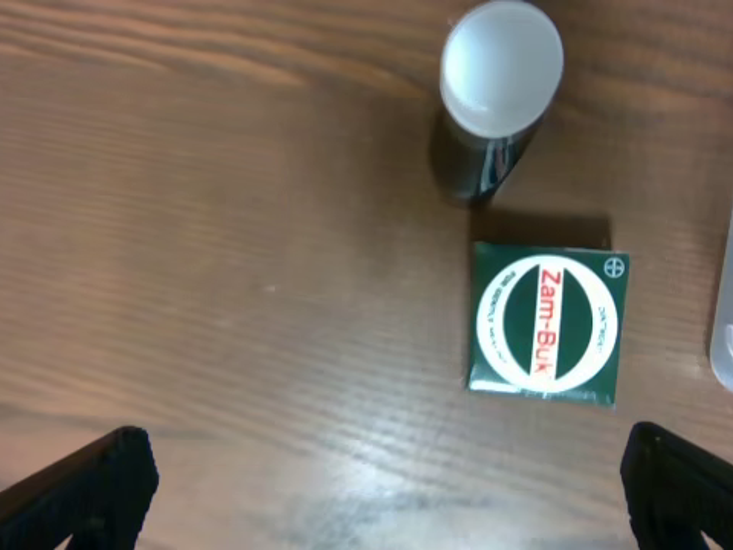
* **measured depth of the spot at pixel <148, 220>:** 10.2 inches
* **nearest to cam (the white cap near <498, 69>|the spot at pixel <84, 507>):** The spot at pixel <84, 507>
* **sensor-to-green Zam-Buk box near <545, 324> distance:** 7.9 inches
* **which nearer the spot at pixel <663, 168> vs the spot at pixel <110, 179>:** The spot at pixel <663, 168>
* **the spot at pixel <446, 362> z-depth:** 9.2 inches
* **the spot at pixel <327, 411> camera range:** 9.5 inches
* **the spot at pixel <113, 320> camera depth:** 10.3 inches
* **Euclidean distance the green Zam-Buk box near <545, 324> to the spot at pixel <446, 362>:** 2.1 inches
